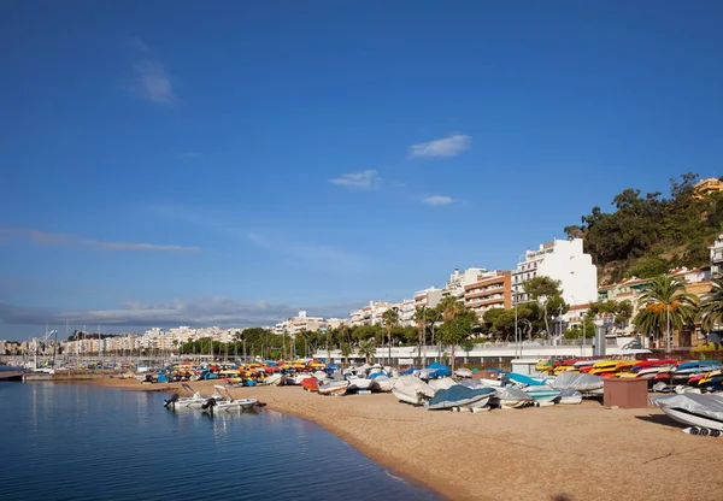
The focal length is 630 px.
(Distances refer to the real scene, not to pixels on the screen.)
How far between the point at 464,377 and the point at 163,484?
43.3 meters

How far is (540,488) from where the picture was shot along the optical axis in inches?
766

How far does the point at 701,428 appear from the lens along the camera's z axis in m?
24.0

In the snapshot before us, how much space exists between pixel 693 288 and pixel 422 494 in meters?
65.6

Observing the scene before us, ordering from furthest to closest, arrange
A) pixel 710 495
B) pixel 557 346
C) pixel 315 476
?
pixel 557 346
pixel 315 476
pixel 710 495

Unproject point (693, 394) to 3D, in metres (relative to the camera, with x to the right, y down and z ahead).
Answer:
(13.35, 5.79, 25.42)

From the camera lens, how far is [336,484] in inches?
939

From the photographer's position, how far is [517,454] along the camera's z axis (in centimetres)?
2380

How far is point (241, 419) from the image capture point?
155 feet

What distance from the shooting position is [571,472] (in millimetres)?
20359

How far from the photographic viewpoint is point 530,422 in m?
30.7

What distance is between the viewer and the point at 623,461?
2061 cm

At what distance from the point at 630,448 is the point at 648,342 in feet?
184

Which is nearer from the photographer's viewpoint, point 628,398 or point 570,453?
point 570,453

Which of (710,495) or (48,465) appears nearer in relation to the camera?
(710,495)

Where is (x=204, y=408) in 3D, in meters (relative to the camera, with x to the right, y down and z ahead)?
(-13.77, 13.88, 55.38)

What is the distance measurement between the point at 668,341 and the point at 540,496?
153 feet

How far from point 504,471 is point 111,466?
18.3 metres

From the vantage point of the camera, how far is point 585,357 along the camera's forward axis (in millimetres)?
66250

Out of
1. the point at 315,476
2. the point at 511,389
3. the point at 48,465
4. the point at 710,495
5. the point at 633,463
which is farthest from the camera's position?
the point at 511,389

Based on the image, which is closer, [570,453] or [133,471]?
[570,453]

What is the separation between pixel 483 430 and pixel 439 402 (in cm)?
952

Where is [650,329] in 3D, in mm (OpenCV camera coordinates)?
(29560, 8084, 64750)
